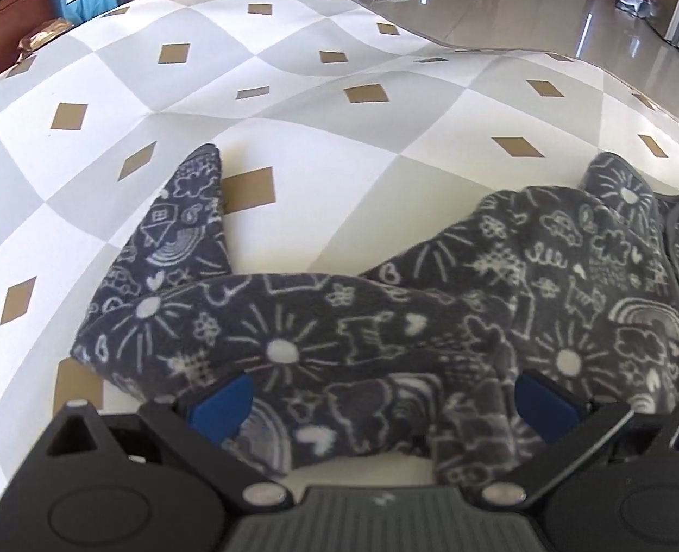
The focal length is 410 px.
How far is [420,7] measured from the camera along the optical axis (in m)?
1.485

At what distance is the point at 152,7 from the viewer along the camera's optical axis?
0.523 meters

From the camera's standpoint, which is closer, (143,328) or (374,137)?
(143,328)

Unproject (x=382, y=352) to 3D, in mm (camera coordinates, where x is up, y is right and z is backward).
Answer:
(-36, 20, -187)

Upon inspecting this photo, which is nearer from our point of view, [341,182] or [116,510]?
[116,510]

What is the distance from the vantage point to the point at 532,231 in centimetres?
22.3

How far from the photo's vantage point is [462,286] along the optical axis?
0.215 m

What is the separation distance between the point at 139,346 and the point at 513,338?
0.198 m

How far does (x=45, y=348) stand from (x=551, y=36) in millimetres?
2071

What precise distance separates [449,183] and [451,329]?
0.159 m

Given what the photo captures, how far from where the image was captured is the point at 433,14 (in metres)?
1.441

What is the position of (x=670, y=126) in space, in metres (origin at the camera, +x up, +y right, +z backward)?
(0.258, 0.547, -0.478)

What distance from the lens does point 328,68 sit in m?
0.572

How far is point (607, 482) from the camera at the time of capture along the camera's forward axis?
51mm

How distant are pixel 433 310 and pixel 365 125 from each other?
0.229 meters

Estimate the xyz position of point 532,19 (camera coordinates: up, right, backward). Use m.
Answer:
(1.299, 0.924, -1.563)

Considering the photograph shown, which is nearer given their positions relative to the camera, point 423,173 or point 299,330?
point 299,330

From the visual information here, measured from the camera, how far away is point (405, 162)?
1.058ft

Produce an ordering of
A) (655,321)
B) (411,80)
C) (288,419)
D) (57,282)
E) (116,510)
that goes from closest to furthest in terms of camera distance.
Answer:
1. (116,510)
2. (288,419)
3. (655,321)
4. (57,282)
5. (411,80)

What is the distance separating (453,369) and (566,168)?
0.906 ft

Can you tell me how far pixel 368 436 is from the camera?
16.7cm

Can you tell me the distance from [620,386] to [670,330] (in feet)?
0.213

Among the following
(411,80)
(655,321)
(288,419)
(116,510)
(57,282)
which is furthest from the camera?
(411,80)
